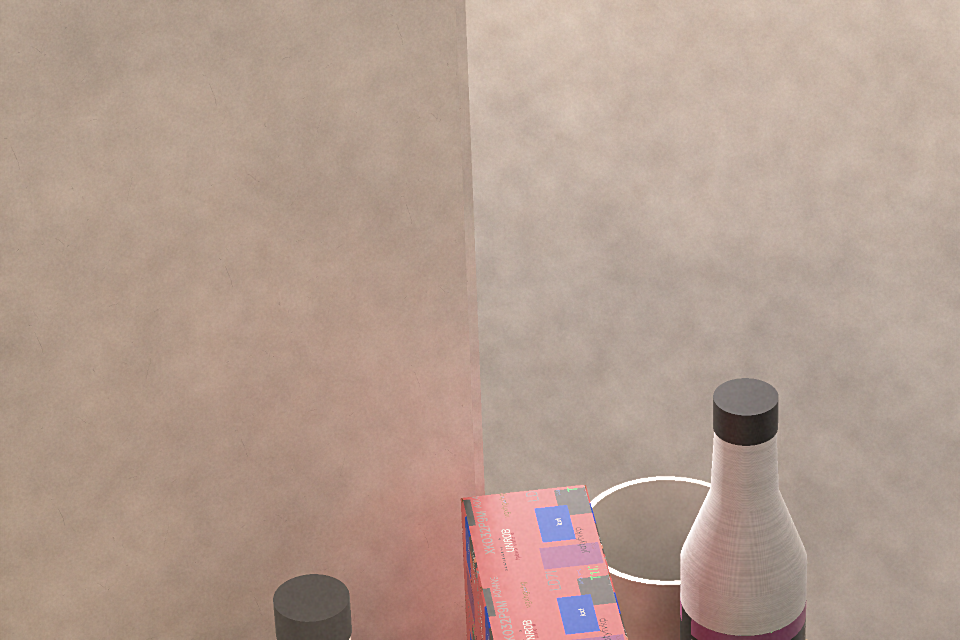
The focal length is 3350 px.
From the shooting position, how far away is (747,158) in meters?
1.966

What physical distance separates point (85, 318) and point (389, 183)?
15.2 cm

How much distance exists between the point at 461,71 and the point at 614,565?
1.158 feet

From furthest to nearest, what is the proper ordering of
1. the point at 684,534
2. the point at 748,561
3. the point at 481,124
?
the point at 481,124 → the point at 684,534 → the point at 748,561

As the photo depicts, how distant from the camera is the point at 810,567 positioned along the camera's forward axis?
2111 millimetres

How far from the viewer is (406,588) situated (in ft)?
5.262

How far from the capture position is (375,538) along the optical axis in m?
1.577

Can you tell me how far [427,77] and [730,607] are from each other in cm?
29.6

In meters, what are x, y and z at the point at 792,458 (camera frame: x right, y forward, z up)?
(0.193, 2.070, -0.086)

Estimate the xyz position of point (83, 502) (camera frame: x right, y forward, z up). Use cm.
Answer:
(-17.4, 147.2, -8.0)

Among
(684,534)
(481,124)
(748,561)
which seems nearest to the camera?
(748,561)

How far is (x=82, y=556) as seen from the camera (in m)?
1.486

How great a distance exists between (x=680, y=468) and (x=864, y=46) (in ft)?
1.121

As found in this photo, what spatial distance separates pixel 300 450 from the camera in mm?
1526

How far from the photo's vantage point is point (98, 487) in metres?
1.472

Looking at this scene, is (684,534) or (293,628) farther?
(684,534)

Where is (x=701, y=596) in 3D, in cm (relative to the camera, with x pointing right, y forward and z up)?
(10.4, 157.1, -13.0)

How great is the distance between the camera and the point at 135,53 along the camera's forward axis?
4.512 ft

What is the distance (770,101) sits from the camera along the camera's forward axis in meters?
1.938

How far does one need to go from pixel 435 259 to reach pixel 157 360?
14.1cm

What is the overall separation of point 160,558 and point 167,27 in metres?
0.264

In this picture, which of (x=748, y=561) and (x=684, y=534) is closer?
(x=748, y=561)
